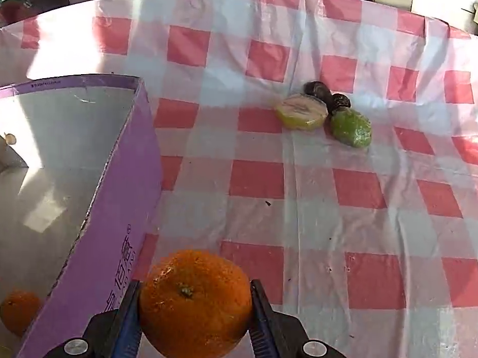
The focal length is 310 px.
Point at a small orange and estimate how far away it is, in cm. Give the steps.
Position in the image: (194, 295)
Opposite edges: (139, 306), (251, 306)
Span in pixels = 251 − 139 = 112 px
Physical span ≈ 3.8 cm
Distance = focal length × physical span / span in pixels = 310 × 3.8 / 112 = 10.5 cm
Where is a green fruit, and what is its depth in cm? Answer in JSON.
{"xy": [349, 126], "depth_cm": 34.0}
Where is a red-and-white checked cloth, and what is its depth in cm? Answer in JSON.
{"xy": [445, 245], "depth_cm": 24.8}
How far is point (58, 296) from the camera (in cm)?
13.2
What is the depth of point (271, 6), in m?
0.34
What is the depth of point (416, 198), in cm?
28.9
